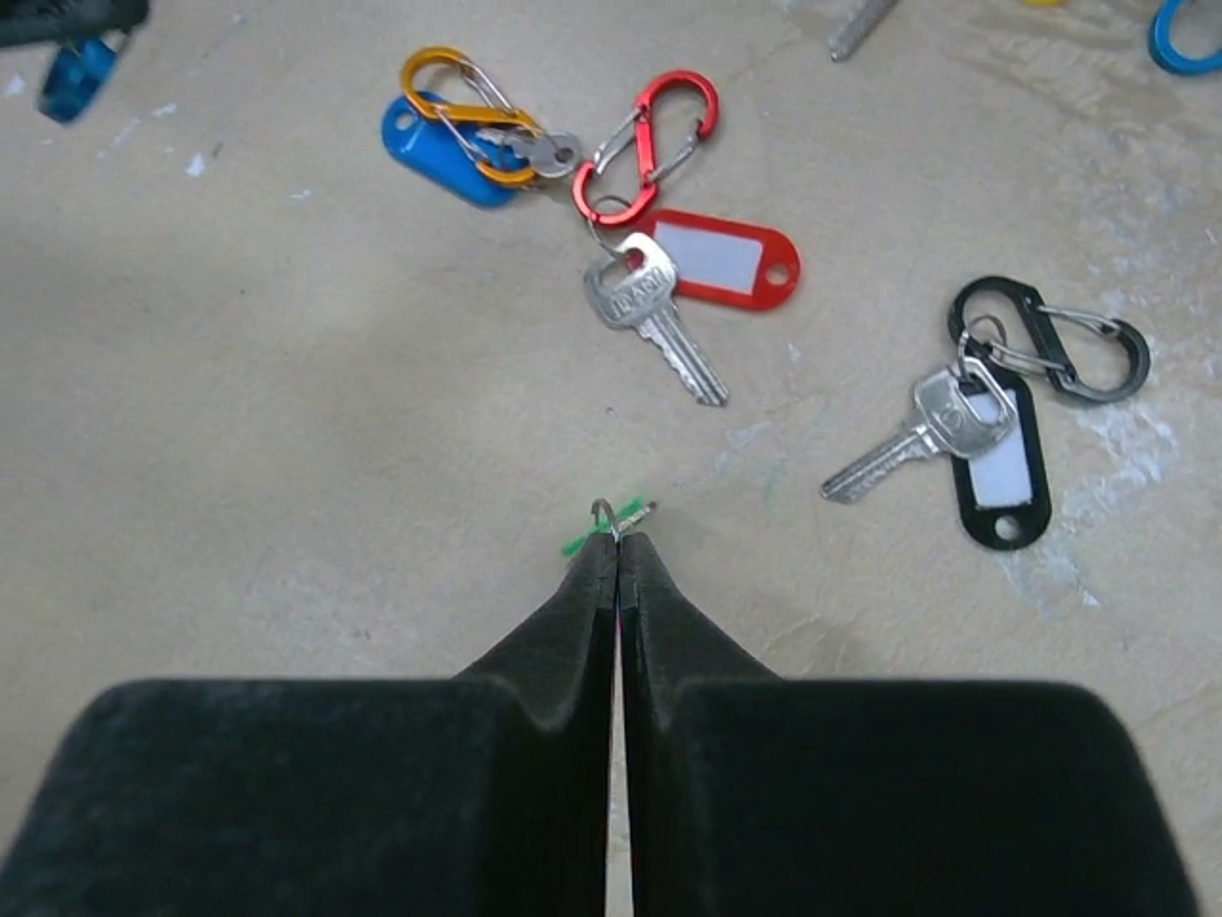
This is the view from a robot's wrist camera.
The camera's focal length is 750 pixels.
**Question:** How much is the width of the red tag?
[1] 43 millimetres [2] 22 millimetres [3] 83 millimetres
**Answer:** [2] 22 millimetres

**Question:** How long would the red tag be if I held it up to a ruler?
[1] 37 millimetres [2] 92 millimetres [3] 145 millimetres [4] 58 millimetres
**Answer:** [1] 37 millimetres

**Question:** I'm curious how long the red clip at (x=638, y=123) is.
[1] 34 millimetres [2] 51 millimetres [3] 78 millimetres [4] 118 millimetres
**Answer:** [2] 51 millimetres

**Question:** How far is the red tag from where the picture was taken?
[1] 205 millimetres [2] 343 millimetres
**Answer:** [1] 205 millimetres

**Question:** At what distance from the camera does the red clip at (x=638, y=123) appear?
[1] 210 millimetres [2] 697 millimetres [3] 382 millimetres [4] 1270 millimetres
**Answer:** [1] 210 millimetres

